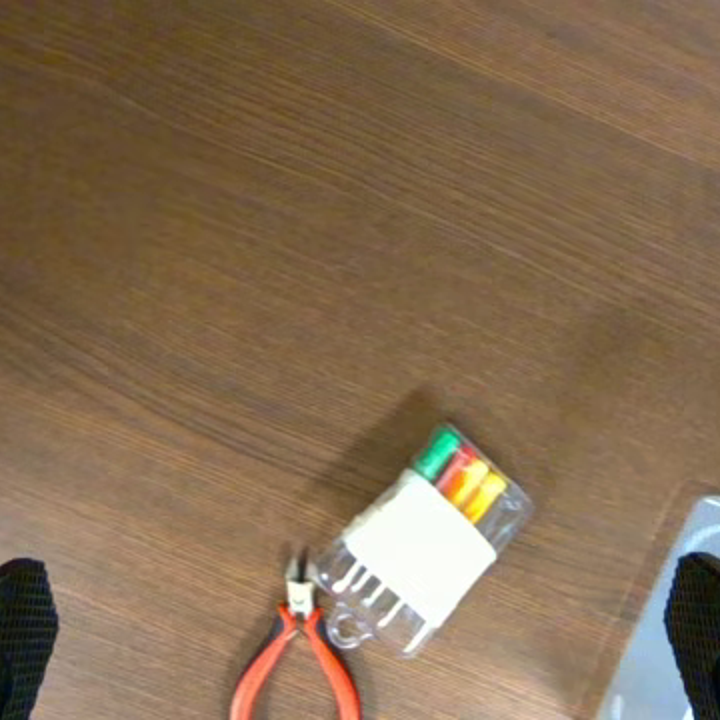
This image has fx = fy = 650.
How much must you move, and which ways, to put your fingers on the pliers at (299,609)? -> 3.7 centimeters left / 20.5 centimeters down / 18.8 centimeters forward
